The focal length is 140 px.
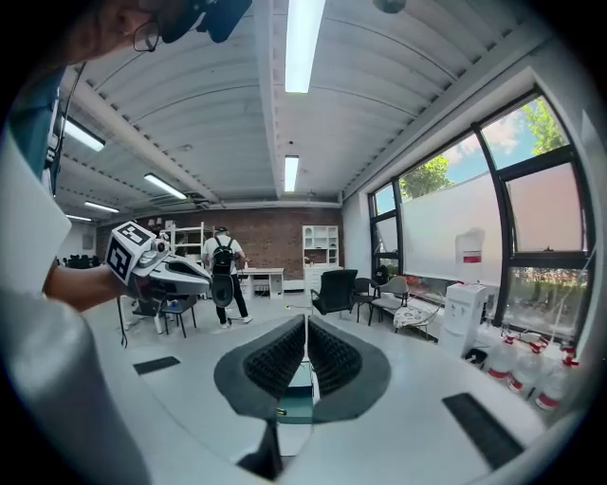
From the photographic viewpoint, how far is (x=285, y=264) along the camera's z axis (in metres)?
4.54

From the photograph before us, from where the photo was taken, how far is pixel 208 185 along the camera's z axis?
11.003 feet

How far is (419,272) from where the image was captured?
7.224 feet

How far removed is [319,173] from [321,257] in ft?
8.31

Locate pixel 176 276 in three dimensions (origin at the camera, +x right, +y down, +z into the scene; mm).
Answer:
(-209, 52, 182)

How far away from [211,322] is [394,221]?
4358 mm

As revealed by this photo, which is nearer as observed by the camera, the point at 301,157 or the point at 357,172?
the point at 301,157

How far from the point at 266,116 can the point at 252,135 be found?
0.72 meters

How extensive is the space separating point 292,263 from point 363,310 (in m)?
2.54

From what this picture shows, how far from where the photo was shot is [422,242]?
84.02 inches

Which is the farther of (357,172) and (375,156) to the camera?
(357,172)

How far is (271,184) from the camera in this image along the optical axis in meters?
3.76

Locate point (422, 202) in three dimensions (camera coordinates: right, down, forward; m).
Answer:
(2.066, -0.740, 2.061)

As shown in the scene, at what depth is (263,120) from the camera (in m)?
1.63

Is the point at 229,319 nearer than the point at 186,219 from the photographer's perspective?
Yes

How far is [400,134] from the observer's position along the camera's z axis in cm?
176.9

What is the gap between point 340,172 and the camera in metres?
3.27
